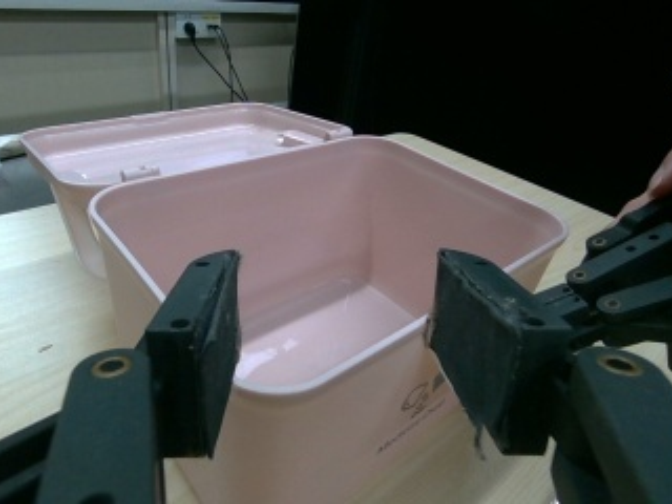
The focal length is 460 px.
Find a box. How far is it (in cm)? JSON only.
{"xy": [337, 213], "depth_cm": 35.4}
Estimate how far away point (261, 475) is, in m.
0.165
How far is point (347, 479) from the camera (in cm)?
21.7
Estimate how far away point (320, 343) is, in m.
0.338
